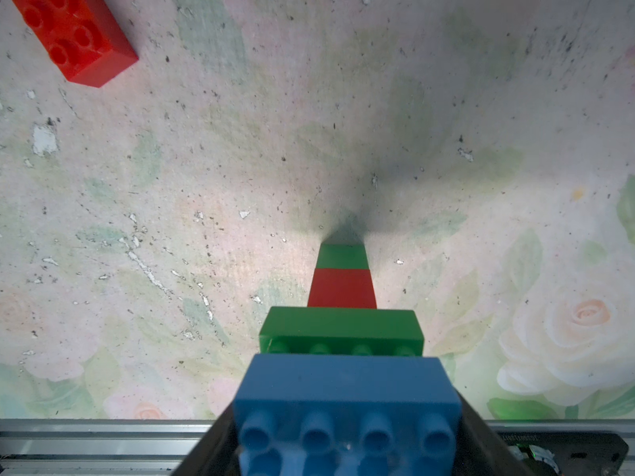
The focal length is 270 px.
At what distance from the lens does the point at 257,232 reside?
0.636ft

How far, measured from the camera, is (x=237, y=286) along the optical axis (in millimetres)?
208

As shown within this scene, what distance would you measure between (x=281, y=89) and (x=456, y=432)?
0.574 feet

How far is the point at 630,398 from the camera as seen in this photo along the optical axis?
207 millimetres

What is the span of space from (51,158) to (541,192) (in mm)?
325

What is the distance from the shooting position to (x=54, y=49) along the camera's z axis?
0.15 meters

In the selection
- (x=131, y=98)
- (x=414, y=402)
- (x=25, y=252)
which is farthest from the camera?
(x=25, y=252)

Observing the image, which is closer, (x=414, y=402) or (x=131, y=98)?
(x=414, y=402)

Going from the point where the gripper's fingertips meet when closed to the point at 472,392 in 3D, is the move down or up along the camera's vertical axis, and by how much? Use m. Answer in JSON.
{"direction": "down", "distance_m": 0.073}

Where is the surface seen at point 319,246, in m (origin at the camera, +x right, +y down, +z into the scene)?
(0.002, 0.006, 0.192)

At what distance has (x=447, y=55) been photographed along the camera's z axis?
0.498ft

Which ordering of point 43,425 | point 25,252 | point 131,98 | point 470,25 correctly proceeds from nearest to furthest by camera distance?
point 470,25, point 131,98, point 25,252, point 43,425

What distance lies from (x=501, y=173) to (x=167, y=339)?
0.904 feet

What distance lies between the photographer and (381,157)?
171mm

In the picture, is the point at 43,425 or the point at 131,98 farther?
the point at 43,425

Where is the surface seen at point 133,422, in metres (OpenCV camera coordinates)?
(-0.171, 0.161, 0.261)

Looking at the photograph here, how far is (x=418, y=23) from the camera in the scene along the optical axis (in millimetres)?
149

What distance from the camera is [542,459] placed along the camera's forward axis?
8.49 inches

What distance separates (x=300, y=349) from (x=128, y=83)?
183mm

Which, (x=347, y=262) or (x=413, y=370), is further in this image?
(x=347, y=262)

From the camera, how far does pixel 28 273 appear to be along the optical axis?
0.22 metres

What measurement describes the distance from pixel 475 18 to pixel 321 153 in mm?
110

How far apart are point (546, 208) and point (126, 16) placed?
0.914 ft

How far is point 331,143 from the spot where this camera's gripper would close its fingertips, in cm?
13.4

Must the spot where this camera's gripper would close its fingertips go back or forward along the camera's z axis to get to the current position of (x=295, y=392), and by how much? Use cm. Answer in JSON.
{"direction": "back", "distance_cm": 2.6}

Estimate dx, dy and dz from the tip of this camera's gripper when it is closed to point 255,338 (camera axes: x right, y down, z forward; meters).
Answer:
(-0.057, 0.024, 0.127)

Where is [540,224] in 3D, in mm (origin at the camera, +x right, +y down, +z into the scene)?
(154, -9, 173)
